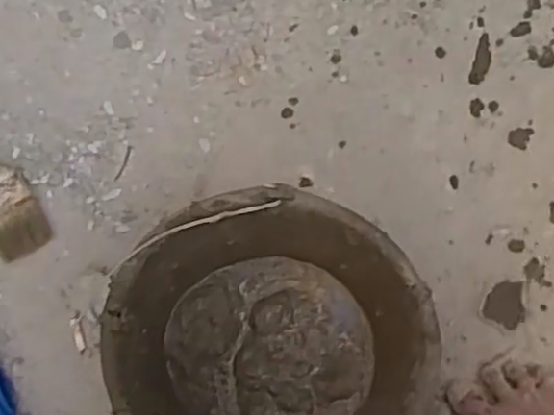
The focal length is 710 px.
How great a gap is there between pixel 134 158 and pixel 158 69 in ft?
0.33

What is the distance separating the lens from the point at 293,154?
29.67 inches

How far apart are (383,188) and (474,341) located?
182mm

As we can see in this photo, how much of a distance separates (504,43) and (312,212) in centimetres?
32.2

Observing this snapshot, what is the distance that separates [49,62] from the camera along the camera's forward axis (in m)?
0.79

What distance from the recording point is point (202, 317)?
2.109ft

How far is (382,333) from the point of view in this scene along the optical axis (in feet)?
2.00

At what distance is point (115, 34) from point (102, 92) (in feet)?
0.22

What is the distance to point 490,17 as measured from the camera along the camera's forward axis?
776 millimetres

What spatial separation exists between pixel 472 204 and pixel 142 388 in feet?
1.26

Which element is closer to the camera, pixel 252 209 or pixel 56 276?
pixel 252 209

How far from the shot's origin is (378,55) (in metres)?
0.78

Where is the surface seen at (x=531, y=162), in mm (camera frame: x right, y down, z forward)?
(260, -43, 740)

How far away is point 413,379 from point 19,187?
1.482 feet

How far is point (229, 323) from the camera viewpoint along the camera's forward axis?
2.136 ft

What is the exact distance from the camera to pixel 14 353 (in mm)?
721

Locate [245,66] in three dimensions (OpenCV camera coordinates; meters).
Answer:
(-0.033, -0.146, 0.776)

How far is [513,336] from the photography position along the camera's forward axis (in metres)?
0.70

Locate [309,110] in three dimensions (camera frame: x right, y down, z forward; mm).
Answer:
(34, -99, 767)
